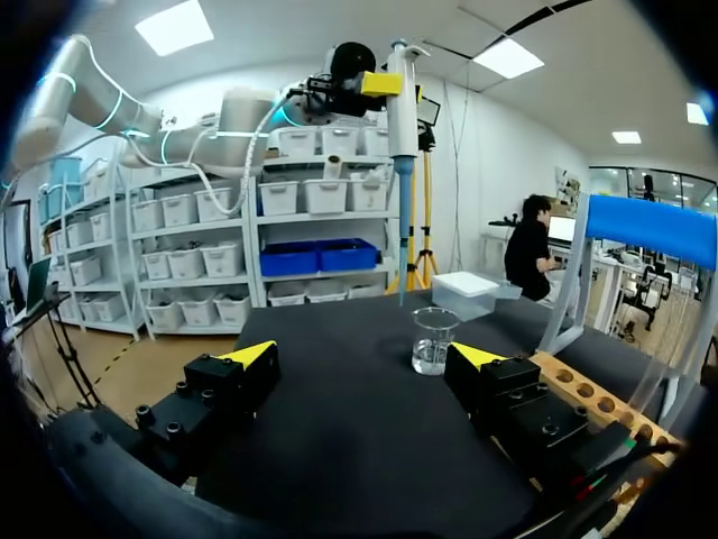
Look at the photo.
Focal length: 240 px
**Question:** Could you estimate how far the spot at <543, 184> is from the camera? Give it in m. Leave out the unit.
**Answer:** 2.82

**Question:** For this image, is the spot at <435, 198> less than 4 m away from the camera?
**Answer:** yes

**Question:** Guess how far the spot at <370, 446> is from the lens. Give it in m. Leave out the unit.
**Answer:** 0.19

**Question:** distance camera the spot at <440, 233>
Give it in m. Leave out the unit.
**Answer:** 2.47

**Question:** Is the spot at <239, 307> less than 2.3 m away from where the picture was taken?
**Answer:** yes

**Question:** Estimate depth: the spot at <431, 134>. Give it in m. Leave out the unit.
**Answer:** 1.67

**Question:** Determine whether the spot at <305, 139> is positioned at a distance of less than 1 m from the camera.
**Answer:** no

